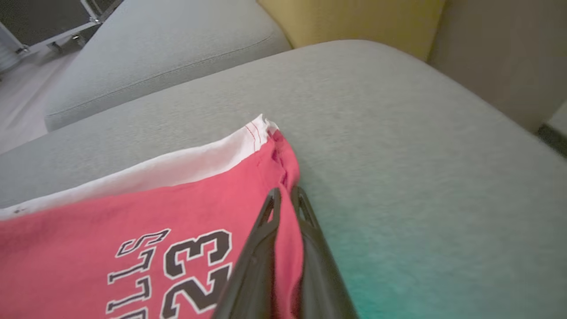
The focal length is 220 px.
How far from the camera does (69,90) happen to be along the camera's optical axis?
17.77 inches

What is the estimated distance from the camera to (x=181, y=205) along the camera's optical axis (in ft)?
0.471

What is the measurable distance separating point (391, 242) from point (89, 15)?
2747 mm

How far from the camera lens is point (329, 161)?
0.170 meters

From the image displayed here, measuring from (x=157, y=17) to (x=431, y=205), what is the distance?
79.5 centimetres

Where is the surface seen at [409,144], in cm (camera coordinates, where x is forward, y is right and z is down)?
(17.2, 9.9, -2.6)

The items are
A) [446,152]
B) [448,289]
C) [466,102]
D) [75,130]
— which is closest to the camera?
[448,289]

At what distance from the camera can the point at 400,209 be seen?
14.0 centimetres

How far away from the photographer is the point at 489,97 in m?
0.448

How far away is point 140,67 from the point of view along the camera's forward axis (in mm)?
443

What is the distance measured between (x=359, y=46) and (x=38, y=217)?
1.286ft

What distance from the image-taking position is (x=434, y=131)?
0.583 ft

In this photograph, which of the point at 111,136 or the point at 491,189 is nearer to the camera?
the point at 491,189

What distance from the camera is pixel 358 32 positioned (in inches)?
16.47

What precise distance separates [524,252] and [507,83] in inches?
18.80

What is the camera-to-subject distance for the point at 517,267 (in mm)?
112

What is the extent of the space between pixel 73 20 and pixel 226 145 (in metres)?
2.689

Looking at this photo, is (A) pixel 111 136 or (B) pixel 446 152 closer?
(B) pixel 446 152

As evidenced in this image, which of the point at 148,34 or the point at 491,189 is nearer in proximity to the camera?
the point at 491,189

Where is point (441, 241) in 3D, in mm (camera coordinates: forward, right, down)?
(126, 92, 38)

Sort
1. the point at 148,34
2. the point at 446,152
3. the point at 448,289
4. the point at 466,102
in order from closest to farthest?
the point at 448,289, the point at 446,152, the point at 466,102, the point at 148,34

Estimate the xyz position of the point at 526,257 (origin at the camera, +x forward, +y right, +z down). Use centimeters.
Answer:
(11.4, 13.6, 4.5)

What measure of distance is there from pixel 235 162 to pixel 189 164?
0.035m
